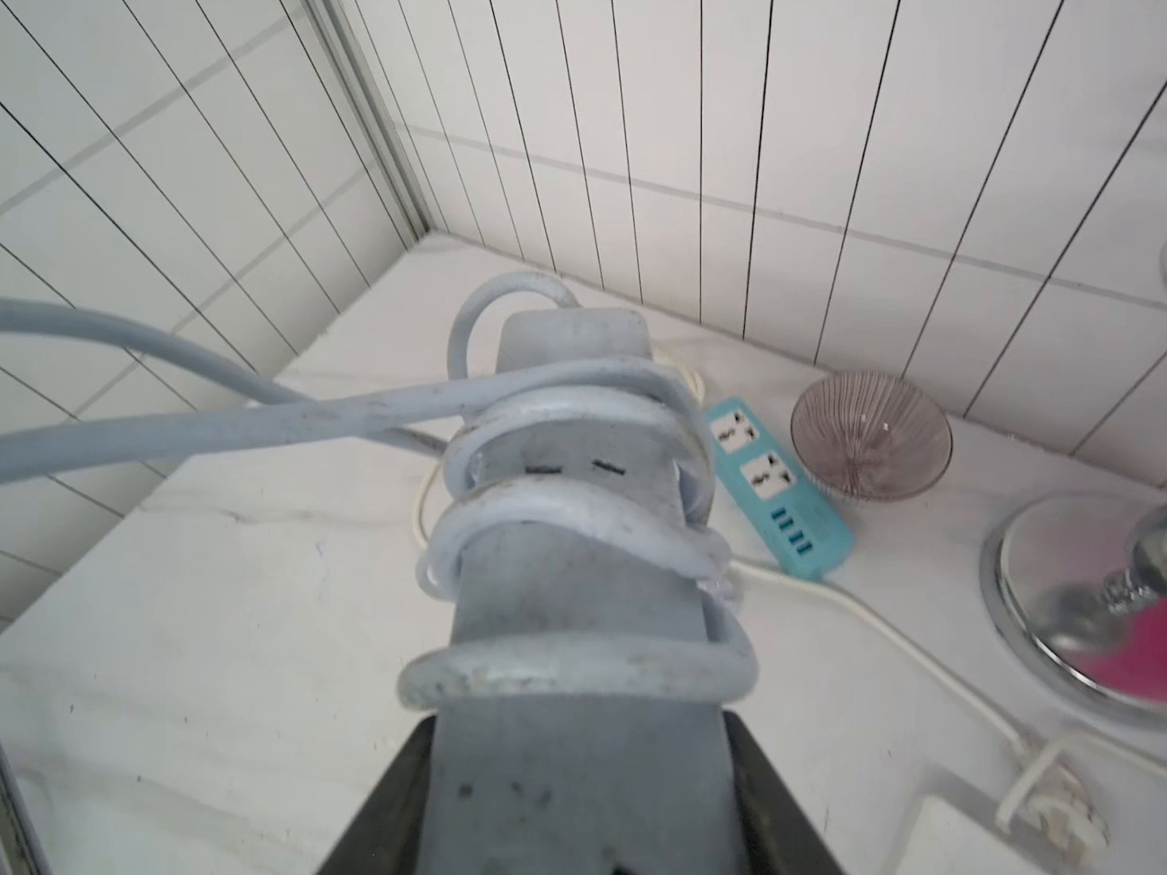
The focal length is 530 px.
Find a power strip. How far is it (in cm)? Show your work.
Location: (803, 530)
Opposite edges: (711, 409), (831, 569)
Size in the image = √((831 - 711)² + (569 - 409)²) = 200 px
True size ≈ 16.0 cm
Depth = focal length × true size / size in the image = 530 × 16.0 / 200 = 42.4 cm
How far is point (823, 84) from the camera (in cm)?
36.3
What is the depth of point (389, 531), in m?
0.527
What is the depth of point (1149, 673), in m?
0.333
